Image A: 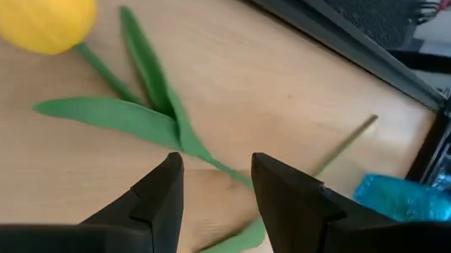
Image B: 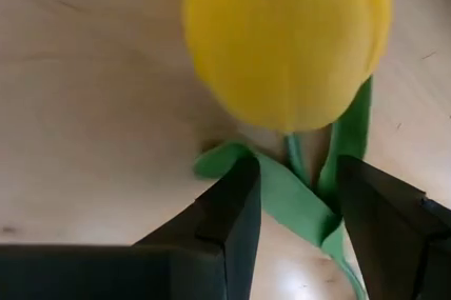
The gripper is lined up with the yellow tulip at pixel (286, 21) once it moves 0.6cm left and 5.0cm up.
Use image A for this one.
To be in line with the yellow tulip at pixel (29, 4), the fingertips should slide 6.4cm left.
